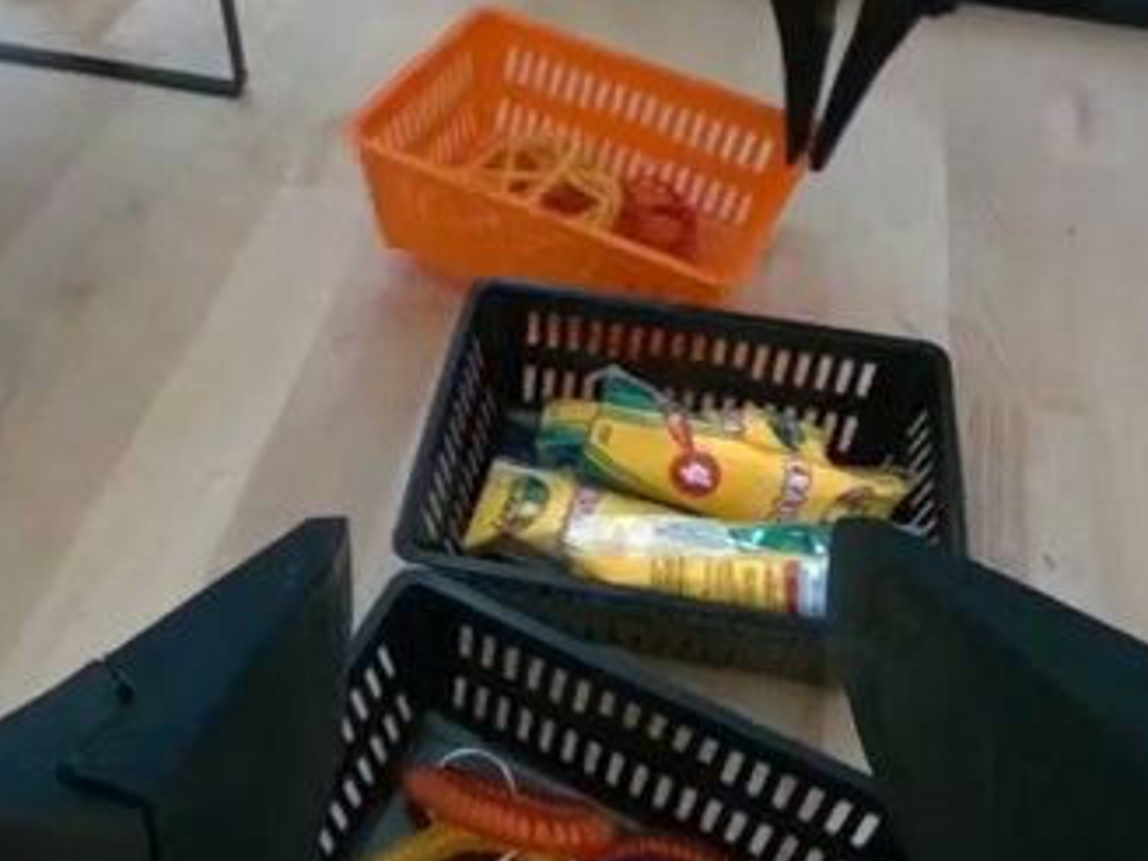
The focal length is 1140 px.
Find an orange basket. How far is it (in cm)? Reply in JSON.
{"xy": [516, 82], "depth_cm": 46.9}
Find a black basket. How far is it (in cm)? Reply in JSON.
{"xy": [866, 383], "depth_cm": 37.1}
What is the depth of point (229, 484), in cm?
38.7
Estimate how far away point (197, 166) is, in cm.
50.2
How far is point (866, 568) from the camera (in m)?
0.098
